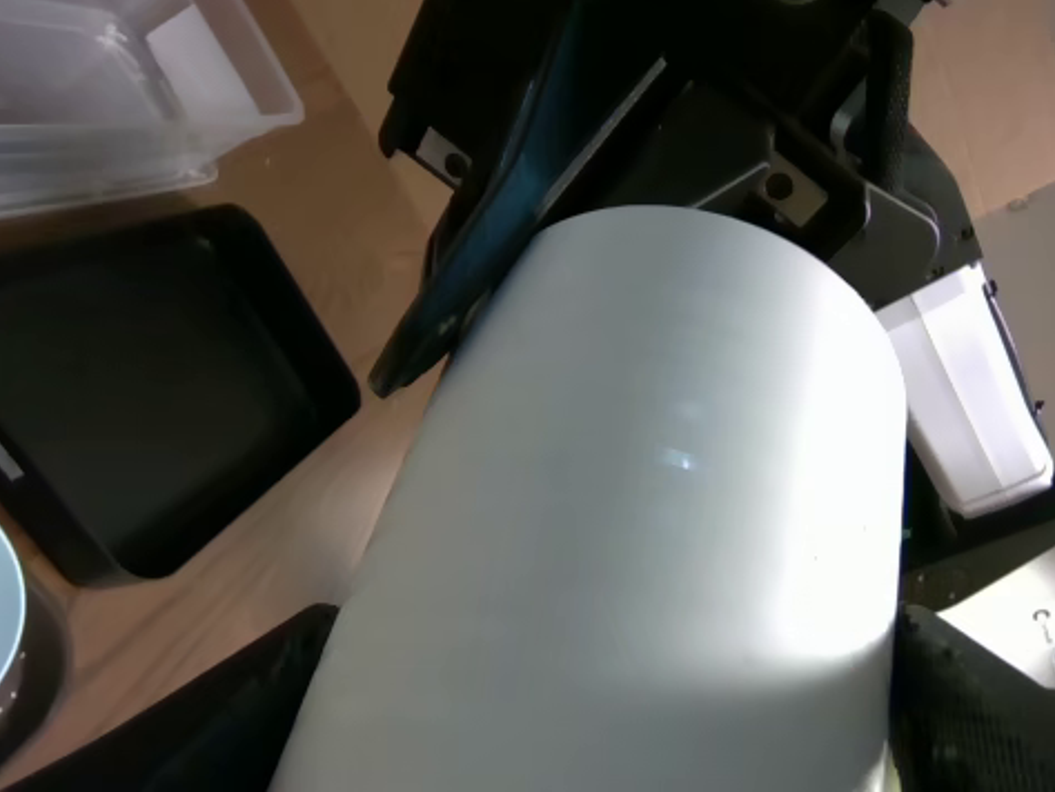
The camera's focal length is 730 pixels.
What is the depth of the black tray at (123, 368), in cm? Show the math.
Actual span: about 19.7 cm
Edge pixels: (36, 250), (247, 506)
Span in the image = sqrt((247 - 36)^2 + (506 - 250)^2) = 332 px
Depth = focal length * actual span / span in the image = 730 * 19.7 / 332 = 43.3 cm
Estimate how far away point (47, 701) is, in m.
0.340
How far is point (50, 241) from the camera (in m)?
0.412
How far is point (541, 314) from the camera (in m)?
0.090
